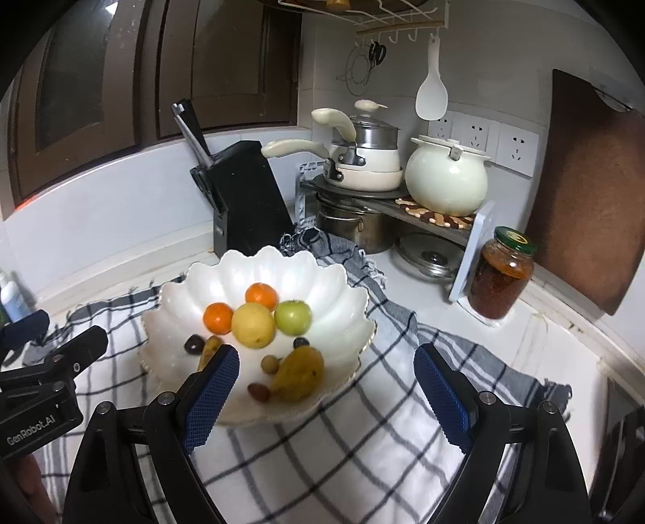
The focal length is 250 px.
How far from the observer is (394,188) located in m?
0.471

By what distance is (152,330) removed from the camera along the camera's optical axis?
245 mm

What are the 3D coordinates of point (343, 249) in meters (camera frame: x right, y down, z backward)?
(0.034, -0.054, -0.488)

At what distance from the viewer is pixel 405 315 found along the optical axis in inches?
13.84

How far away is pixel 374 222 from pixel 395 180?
0.317 ft

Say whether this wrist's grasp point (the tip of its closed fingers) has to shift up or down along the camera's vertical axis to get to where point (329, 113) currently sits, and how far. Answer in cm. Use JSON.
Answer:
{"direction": "up", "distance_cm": 26.4}

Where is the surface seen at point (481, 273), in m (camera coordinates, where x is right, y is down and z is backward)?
(0.260, -0.006, -0.357)

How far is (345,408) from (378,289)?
21.5cm

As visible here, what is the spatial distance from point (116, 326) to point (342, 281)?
38.9 cm

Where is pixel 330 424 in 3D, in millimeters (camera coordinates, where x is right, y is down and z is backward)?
(4, 156, -232)

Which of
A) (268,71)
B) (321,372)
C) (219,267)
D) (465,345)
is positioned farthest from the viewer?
(268,71)

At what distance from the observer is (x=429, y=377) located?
91 millimetres

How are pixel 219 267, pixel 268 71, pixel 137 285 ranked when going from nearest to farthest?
pixel 219 267 < pixel 137 285 < pixel 268 71

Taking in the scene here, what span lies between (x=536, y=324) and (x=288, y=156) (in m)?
0.630

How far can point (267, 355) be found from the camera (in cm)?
29.4

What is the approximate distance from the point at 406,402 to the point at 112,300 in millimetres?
525

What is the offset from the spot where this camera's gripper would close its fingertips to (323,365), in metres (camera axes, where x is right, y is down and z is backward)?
(-0.004, 0.058, -0.125)

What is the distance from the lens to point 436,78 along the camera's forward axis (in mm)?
307

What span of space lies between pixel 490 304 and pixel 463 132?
1.160ft

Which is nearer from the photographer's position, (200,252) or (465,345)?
(465,345)

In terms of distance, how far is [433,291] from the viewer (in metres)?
0.434

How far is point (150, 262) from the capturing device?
43.4cm

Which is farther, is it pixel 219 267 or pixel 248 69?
pixel 248 69

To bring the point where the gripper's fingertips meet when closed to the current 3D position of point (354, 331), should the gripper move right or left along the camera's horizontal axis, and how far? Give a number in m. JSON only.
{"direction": "right", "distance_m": 0.033}

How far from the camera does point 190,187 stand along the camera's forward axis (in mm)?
437

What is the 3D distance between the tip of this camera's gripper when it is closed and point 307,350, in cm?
14.1

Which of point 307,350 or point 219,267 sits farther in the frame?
point 219,267
